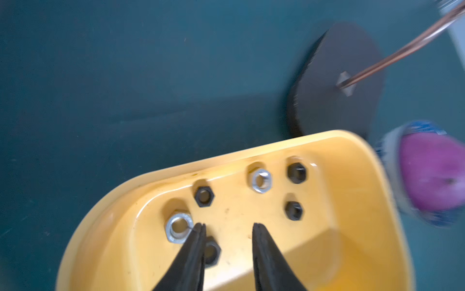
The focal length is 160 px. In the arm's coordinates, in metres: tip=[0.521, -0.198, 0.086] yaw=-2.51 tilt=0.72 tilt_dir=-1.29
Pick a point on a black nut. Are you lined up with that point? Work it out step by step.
Black nut: at (204, 196)
Spot straight below the gripper: (210, 210)
Gap right in the image ≈ -0.006 m
Gap up in the image ≈ 0.013 m
Image right, in the arm's axes = (cos(yaw), sin(yaw)) = (cos(-2.51), sin(-2.51)) = (-0.807, -0.590)
Image up, in the arm's axes = (-sin(yaw), cos(yaw)) = (0.590, -0.807)
Move = gap right · image right + gap up · image up = -0.006 · (-0.807, -0.590) + 0.013 · (0.590, -0.807) = (0.013, -0.007) m
New position = tip + move = (0.521, -0.198) + (0.013, -0.007) = (0.534, -0.205) m
Distance to move = √(0.013² + (-0.007)²) = 0.015 m
Lined up (within 0.02 m)? 0.015 < 0.02, so yes
